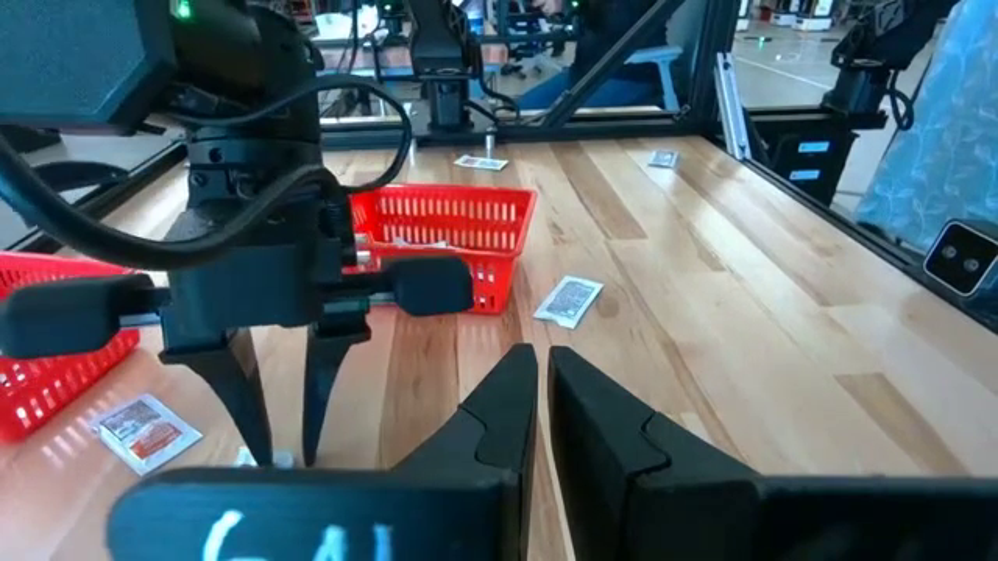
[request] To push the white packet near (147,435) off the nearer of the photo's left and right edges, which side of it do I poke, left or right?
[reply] Right
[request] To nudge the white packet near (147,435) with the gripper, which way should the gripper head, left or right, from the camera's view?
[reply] Left
